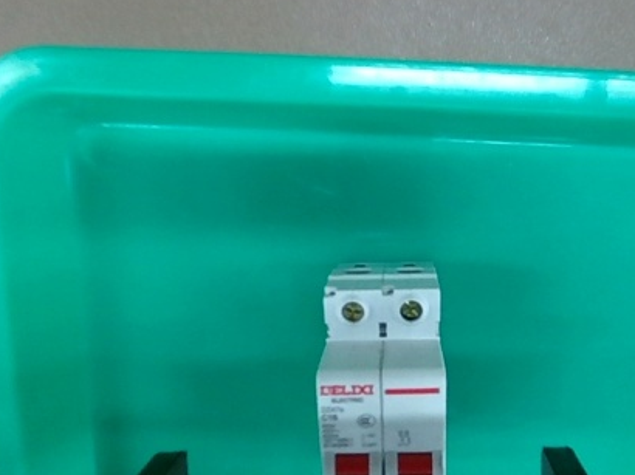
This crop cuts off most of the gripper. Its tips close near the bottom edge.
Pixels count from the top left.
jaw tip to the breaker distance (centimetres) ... 2.5
